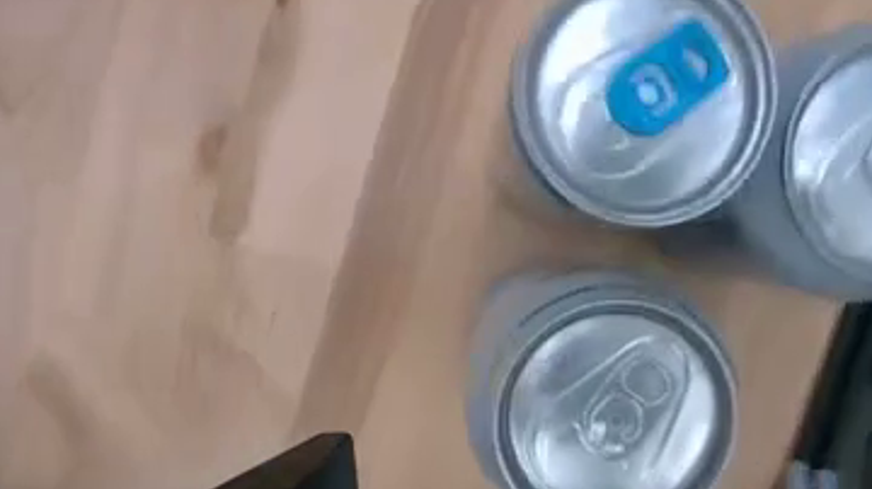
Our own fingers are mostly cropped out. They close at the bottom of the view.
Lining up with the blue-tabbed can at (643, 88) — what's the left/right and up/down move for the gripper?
It needs 0 in right and 2 in up.
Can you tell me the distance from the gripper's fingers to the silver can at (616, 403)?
2 in from the fingertips.
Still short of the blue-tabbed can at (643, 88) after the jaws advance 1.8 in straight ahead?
yes
